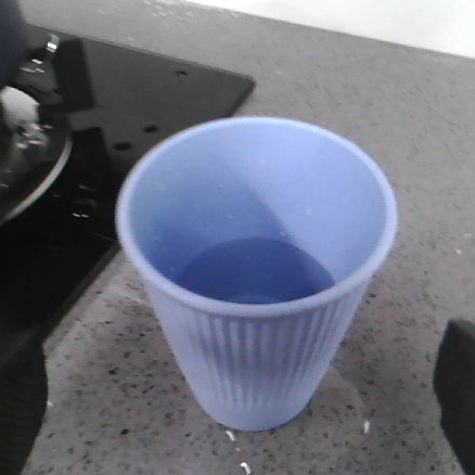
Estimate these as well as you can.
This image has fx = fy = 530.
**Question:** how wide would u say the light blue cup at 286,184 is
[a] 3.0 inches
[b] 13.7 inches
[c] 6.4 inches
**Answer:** [a] 3.0 inches

